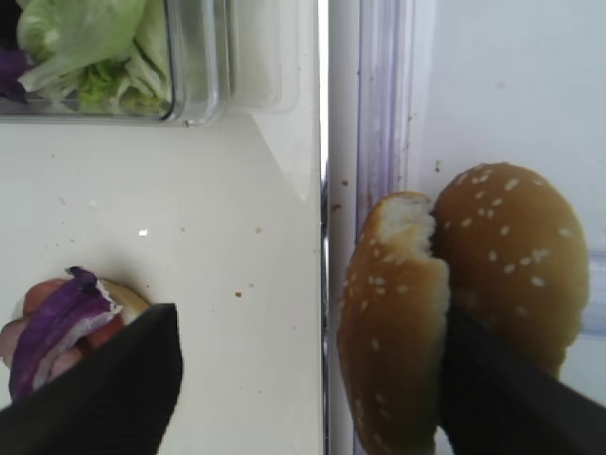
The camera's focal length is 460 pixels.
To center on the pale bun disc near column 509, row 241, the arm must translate right.
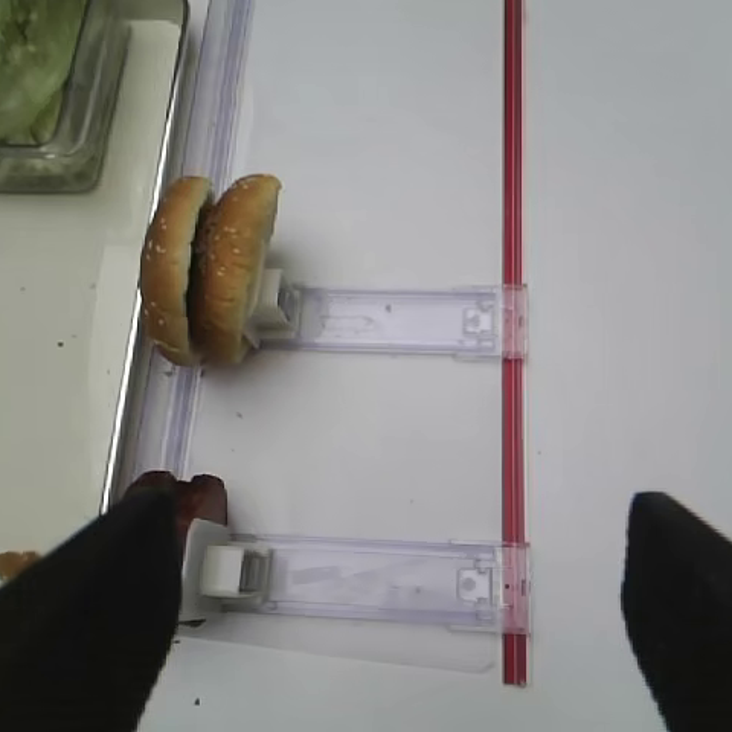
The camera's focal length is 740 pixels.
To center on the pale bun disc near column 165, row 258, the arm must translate left.
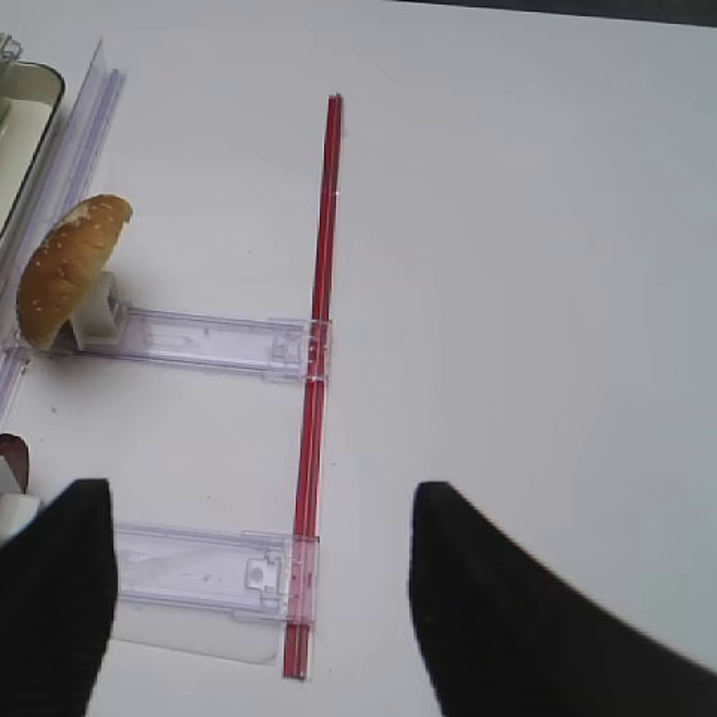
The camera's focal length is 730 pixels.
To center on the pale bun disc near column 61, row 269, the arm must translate left.
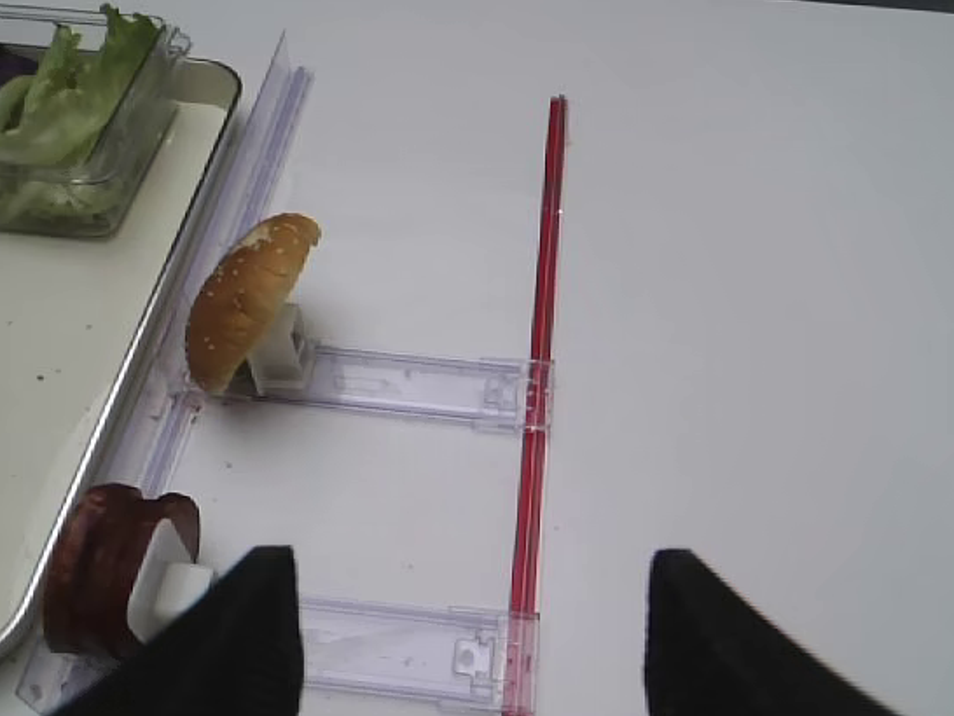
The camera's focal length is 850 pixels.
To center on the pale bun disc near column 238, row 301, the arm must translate left.
